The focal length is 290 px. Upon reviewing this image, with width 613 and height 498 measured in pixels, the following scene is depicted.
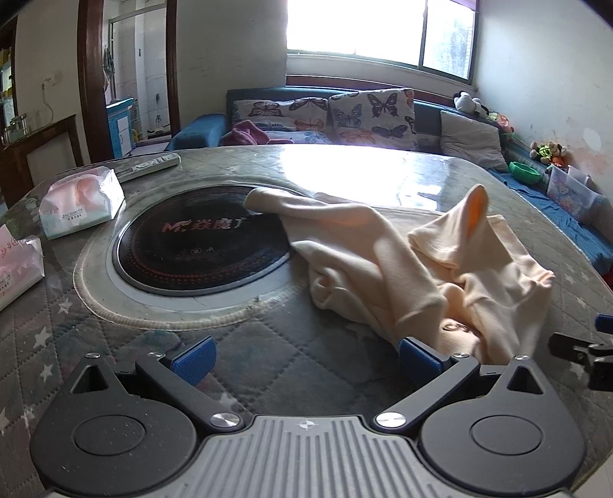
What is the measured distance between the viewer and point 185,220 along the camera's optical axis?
1.082 ft

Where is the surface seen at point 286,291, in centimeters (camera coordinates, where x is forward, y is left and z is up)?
(24.2, 1.8, -1.8)

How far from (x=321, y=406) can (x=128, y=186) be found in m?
0.47

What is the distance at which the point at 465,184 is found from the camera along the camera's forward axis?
1.589 ft

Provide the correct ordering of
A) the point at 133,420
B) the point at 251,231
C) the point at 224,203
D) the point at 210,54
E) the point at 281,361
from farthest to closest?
the point at 210,54, the point at 224,203, the point at 251,231, the point at 281,361, the point at 133,420

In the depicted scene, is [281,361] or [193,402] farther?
[281,361]

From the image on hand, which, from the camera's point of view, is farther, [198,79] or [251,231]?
[198,79]

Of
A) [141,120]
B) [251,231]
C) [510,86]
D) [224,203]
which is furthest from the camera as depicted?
[141,120]

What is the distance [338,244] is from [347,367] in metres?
0.12

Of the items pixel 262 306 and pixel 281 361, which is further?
pixel 262 306

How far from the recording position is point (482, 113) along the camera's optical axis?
1.79 metres

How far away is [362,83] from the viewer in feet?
6.49

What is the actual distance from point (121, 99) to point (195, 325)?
168.24 inches

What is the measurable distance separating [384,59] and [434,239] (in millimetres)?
2795

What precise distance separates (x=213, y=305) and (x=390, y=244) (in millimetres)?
152

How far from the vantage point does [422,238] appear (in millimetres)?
285

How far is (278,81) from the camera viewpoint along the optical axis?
1.66 metres

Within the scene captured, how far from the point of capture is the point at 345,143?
1.69 meters

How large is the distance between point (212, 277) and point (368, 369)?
159 millimetres

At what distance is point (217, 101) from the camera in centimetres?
165.8

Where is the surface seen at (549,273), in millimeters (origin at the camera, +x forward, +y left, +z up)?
(228, -262, -3)

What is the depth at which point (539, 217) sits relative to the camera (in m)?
0.42

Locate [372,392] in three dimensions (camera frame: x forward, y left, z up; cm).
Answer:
(17.2, -4.2, -8.0)
